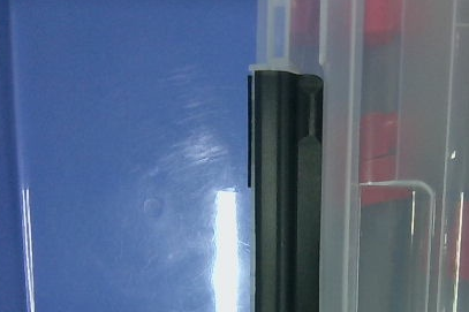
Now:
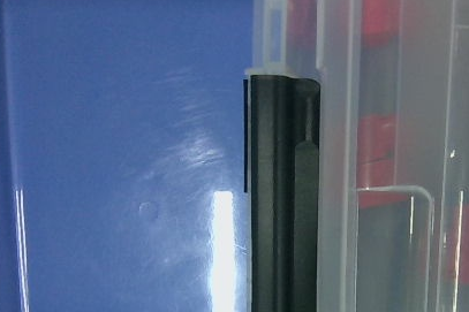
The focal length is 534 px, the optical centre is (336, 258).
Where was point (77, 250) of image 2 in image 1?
[82, 246]
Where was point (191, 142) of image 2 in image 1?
[195, 139]
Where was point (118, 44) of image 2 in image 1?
[123, 43]
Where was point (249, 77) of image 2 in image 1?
[253, 73]
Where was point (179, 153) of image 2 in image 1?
[183, 150]
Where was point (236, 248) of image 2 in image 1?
[240, 244]
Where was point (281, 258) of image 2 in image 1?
[284, 251]
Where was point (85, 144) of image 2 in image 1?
[91, 141]
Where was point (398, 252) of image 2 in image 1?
[399, 249]
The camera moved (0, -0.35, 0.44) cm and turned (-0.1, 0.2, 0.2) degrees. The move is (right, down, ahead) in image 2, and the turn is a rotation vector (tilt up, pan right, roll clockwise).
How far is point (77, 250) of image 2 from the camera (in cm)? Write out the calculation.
In image 1: (82, 246)
Lens distortion: small
With the camera's turn undone = (82, 246) rotated by (0.1, -0.2, -0.2) degrees = (80, 246)
Disparity in y = 246 − 250 = -4 px, too small to triangulate
Depth by eye ≈ 41.5 cm
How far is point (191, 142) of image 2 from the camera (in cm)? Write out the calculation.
In image 1: (195, 139)
Lens distortion: small
With the camera's turn undone = (195, 139) rotated by (0.1, -0.2, -0.2) degrees = (193, 138)
Disparity in y = 138 − 142 = -4 px, too small to triangulate
Depth by eye ≈ 40.0 cm
